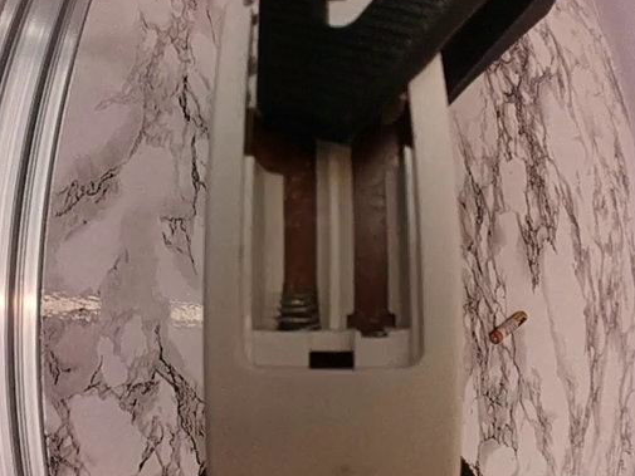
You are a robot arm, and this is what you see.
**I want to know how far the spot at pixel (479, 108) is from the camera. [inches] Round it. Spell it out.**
fourteen inches

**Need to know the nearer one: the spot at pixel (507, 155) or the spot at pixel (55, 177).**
the spot at pixel (55, 177)

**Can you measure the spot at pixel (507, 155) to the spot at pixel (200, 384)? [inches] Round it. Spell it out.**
thirteen inches

